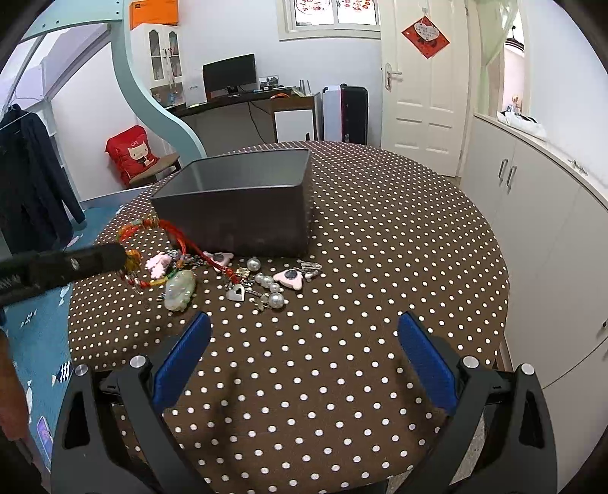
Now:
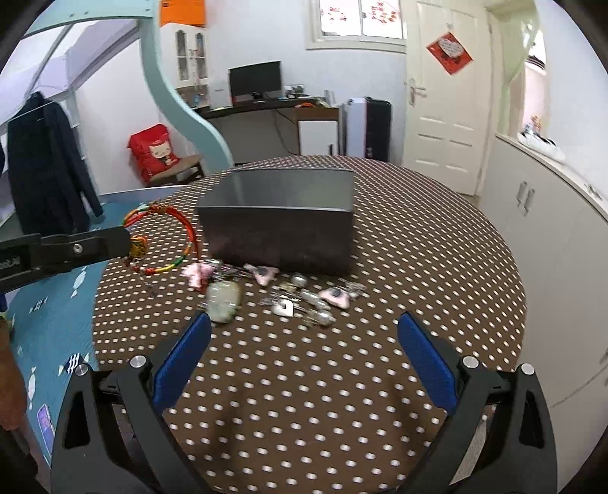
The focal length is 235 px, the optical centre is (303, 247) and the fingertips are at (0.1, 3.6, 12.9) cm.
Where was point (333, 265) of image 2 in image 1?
[290, 247]
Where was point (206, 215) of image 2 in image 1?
[163, 205]
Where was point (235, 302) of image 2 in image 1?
[190, 289]
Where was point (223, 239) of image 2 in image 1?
[182, 229]
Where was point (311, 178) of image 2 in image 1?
[267, 160]
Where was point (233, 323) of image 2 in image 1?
[189, 311]
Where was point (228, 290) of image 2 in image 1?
[185, 278]
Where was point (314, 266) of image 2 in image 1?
[271, 250]
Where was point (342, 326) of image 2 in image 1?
[298, 308]
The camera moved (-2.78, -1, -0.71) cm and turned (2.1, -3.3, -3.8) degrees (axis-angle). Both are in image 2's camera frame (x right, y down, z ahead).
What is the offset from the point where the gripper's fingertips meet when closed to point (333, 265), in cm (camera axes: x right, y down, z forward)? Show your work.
In image 1: (290, 247)
Lens distortion: small
With the camera's turn undone = (290, 247) rotated by (-2.1, 3.3, 3.8) degrees = (303, 255)
Shift in x = 303 - 333 = -30 px
Pixels from centre = 303 - 303 = 0 px
Depth = (focal length * move right - pixels from centre * move ahead) / shift = (235 * (-2.78) - 0 * (-0.71)) / (-30) = (-653.3 - 0) / (-30) = -653.3 / (-30) = 21.8 cm
Right of the camera = (x - centre x) * depth / focal length = (333 - 303) * 21.8 / 235 = 2.8 cm
Down from the camera = (y - centre y) * depth / focal length = (265 - 247) * 21.8 / 235 = 1.7 cm
Offset = (right, down, depth) - fingertips = (2.8, 1.7, 21.8) - (0.1, 3.6, 12.9) = (2.7, -1.9, 8.9) cm
Would the fingertips close on that exact spot? no
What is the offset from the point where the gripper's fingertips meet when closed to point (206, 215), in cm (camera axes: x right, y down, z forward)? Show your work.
In image 1: (163, 205)
Lens distortion: too large to triangulate
Depth by eye: about 20.5 cm
Right of the camera: about -9.0 cm
Down from the camera: about -3.0 cm
Offset = (right, down, depth) - fingertips = (-9.0, -3.0, 20.5) - (0.1, 3.6, 12.9) = (-9.1, -6.6, 7.6) cm
Would the fingertips close on that exact spot? no
